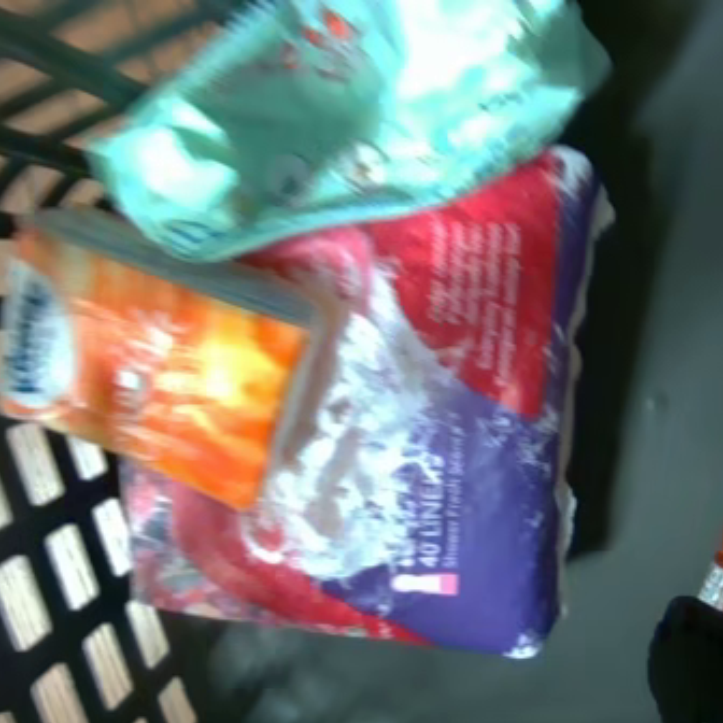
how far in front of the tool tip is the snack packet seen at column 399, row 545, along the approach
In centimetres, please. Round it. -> 7 centimetres
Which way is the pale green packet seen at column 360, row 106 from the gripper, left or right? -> right
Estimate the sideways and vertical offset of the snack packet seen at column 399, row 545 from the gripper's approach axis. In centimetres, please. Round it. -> 2 centimetres right, 4 centimetres down
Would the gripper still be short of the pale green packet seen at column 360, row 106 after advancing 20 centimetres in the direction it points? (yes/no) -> no
